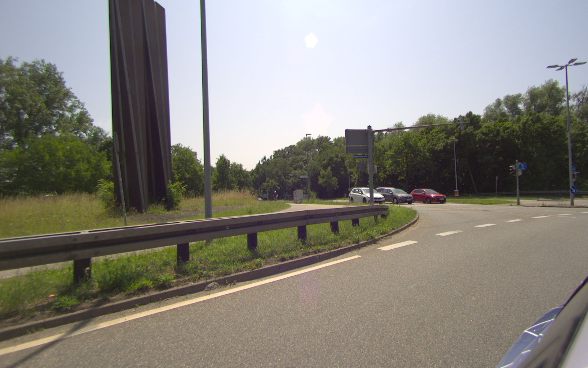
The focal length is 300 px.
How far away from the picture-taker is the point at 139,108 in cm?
1592

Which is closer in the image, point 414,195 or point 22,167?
point 414,195

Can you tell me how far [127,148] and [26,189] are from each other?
47.5m

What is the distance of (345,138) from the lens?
70.5 feet

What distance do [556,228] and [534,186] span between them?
1626 inches

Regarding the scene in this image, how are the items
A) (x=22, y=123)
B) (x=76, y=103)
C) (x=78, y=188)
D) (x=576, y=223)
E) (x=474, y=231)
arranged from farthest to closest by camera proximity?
(x=76, y=103)
(x=22, y=123)
(x=78, y=188)
(x=576, y=223)
(x=474, y=231)

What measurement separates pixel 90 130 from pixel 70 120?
488 centimetres

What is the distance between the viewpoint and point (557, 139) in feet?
136

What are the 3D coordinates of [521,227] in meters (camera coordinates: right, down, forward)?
(7.69, 1.48, 10.09)

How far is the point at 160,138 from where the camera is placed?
17338 millimetres

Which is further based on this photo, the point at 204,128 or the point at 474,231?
the point at 474,231

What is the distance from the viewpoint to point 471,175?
53.1 metres

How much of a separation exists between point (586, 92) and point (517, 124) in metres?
19.8

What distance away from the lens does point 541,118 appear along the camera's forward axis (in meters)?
42.9

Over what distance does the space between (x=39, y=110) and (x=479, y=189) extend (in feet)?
247

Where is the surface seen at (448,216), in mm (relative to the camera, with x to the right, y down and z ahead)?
(7070, 1528, 13536)

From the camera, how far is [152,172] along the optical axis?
1763cm

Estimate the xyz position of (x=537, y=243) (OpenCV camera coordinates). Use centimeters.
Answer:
(602, 147, 738)

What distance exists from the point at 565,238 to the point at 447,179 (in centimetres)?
4949

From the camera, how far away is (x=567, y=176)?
137 feet

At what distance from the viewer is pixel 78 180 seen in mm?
45253

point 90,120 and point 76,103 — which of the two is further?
point 76,103

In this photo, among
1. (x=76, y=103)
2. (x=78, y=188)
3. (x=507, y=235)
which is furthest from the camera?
(x=76, y=103)
